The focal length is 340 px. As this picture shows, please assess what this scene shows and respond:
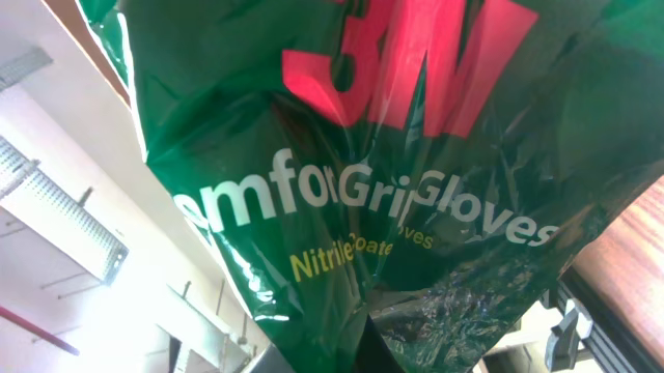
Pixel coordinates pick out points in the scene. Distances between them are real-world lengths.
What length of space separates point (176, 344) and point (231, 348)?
652 mm

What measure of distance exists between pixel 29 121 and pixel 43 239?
2.518 ft

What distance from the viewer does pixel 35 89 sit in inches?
81.11

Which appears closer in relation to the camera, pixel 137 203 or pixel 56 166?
pixel 56 166

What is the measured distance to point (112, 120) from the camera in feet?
7.348

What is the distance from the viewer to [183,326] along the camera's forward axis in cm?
241.0

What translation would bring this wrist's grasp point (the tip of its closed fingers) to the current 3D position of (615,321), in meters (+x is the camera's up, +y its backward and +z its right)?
(-0.086, -0.201, 0.255)

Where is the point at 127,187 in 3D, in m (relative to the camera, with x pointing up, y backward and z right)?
(-0.013, -2.481, -1.497)

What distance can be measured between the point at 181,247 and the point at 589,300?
2947mm

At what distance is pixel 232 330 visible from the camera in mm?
3009

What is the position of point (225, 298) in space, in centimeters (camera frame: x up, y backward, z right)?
(-106.7, -314.6, -96.8)

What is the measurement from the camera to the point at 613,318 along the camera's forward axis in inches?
11.76

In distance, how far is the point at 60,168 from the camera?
202.8 cm

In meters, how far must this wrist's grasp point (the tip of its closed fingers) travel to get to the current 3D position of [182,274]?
2.939

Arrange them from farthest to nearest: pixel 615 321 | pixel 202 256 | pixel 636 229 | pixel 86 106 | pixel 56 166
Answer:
pixel 202 256, pixel 86 106, pixel 56 166, pixel 615 321, pixel 636 229

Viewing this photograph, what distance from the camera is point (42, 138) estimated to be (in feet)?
6.600

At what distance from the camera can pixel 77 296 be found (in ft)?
6.415

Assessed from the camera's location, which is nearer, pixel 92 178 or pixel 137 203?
pixel 92 178

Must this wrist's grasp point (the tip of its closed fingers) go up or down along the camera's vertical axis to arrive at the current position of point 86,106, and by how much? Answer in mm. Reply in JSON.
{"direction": "up", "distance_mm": 549}

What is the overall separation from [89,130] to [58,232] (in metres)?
0.776

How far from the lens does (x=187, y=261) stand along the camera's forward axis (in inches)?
112.24

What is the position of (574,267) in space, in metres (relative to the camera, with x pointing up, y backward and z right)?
(-0.086, -0.345, 0.254)

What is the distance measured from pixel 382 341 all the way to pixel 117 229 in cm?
262.1

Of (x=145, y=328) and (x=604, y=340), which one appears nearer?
(x=604, y=340)

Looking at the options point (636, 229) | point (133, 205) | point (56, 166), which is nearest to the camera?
point (636, 229)

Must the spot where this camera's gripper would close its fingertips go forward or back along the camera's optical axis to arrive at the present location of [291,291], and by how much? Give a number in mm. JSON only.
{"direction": "back", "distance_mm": 31}

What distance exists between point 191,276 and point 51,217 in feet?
4.007
